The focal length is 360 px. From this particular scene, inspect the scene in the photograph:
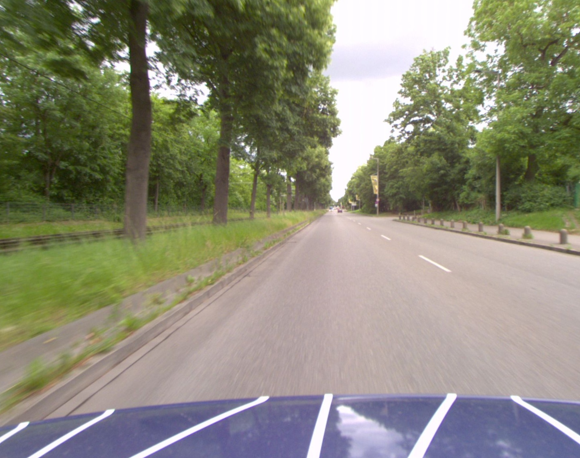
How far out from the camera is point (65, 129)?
2715 cm

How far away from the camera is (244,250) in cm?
988

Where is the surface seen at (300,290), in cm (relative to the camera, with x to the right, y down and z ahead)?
(27, 127, 776)

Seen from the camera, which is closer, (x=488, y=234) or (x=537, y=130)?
(x=488, y=234)

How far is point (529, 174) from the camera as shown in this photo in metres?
25.7

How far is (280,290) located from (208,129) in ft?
146

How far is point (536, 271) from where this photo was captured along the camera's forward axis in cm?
875

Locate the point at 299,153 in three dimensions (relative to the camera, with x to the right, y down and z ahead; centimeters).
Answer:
(61, -373, 1786)

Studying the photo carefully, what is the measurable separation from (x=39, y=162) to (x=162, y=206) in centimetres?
1483

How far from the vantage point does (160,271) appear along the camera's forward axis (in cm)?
671

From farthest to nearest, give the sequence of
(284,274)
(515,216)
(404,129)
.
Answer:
(404,129) > (515,216) > (284,274)

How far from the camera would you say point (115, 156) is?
95.7ft

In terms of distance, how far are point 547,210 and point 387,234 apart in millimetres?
10087

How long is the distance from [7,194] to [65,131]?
5.27m

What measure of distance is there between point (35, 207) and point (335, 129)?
69.3 feet

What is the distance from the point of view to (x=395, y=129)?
40.9 metres

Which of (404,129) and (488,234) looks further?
(404,129)

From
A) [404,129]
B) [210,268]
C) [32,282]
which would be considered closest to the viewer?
[32,282]

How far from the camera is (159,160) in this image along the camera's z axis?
39.8 m

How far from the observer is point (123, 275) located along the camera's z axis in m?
6.31

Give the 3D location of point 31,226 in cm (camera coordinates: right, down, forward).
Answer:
(-1488, -20, 2318)

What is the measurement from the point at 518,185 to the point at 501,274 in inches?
949

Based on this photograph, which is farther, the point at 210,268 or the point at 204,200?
the point at 204,200
